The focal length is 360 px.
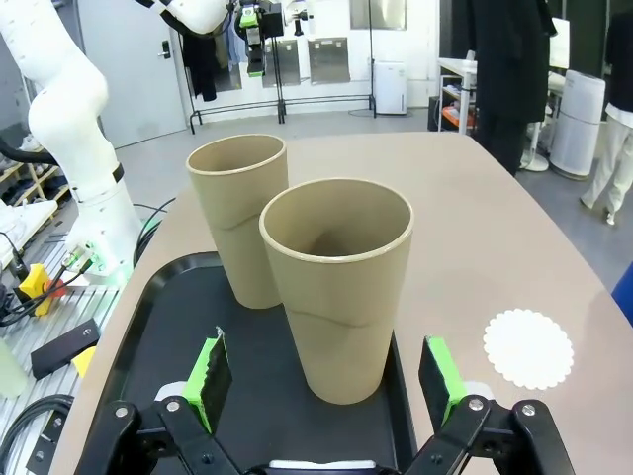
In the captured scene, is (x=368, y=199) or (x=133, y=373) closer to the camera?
(x=368, y=199)

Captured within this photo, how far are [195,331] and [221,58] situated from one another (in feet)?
11.56

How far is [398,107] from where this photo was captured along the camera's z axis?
3.56 metres

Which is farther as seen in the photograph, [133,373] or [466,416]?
[133,373]

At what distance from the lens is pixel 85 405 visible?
0.26 metres

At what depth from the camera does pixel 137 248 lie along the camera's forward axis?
63.7 cm

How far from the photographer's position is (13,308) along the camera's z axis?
1.725ft

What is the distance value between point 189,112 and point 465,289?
3882 millimetres

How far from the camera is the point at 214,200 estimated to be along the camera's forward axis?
0.27m

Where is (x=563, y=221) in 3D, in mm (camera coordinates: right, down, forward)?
(1508, -164, 1895)

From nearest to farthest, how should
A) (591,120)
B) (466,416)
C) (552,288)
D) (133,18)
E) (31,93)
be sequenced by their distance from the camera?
1. (466,416)
2. (552,288)
3. (591,120)
4. (31,93)
5. (133,18)

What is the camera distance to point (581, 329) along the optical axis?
0.964 feet

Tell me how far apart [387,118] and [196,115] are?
6.691 feet

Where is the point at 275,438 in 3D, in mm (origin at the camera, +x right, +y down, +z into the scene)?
(-35, 144, 243)

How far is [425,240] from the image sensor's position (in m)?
0.43

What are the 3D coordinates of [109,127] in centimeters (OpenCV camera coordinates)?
(-244.8, -138.1, 347.2)

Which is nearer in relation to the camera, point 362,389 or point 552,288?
point 362,389

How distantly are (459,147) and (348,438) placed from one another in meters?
0.61

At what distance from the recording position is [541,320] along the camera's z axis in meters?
0.31

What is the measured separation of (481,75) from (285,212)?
2.01 m

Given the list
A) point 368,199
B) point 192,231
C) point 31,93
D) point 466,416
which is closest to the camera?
point 466,416

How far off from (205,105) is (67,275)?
3.46 meters

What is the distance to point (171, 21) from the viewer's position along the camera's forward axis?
59.0 cm
